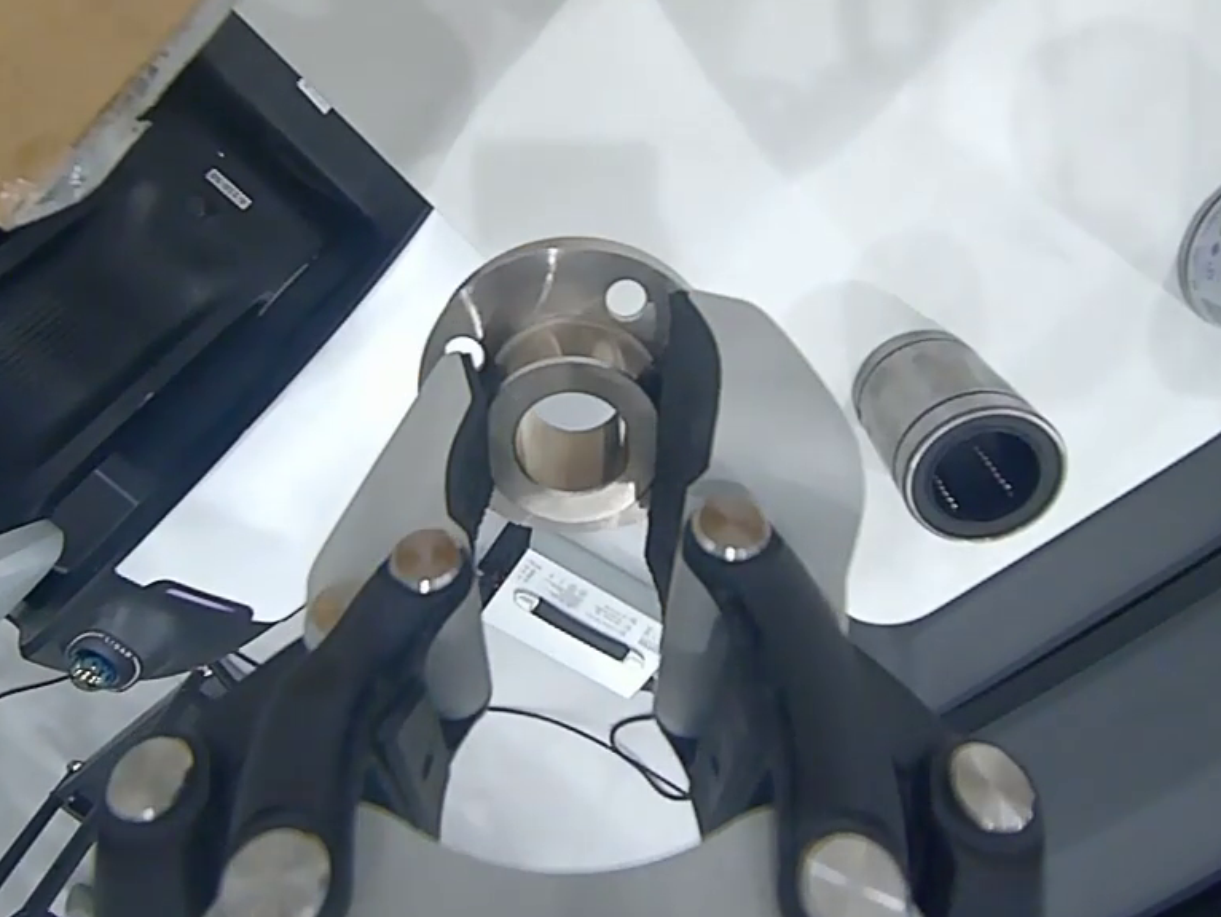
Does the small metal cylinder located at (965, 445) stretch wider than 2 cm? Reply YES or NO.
YES
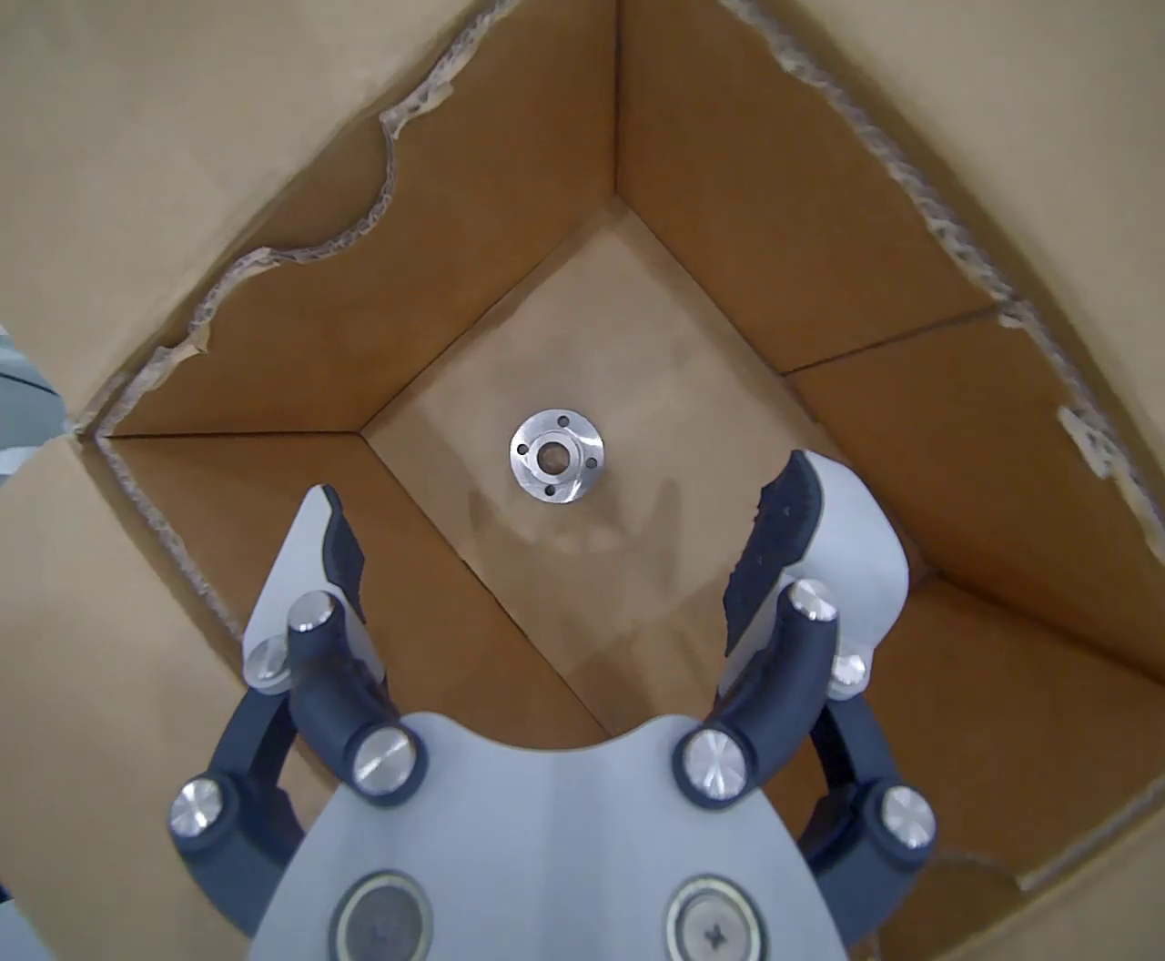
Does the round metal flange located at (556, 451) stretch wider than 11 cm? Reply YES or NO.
NO
